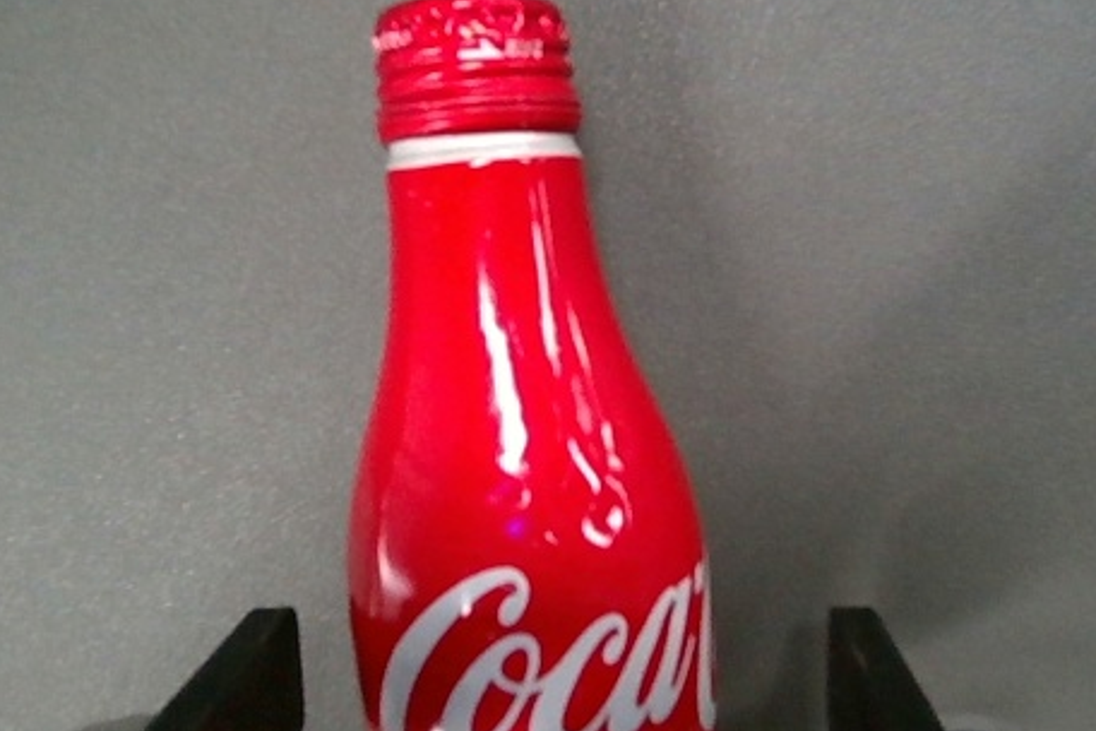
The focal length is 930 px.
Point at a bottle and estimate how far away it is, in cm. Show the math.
Location: (522, 431)
Edge pixels: (364, 451), (668, 433)
Span in pixels = √((668 - 364)² + (451 - 433)²) = 305 px
True span ≈ 4.1 cm
Distance = focal length × true span / span in pixels = 930 × 4.1 / 305 = 12.5 cm
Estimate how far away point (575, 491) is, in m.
0.114
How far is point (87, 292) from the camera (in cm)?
16.3
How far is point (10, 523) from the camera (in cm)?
16.8
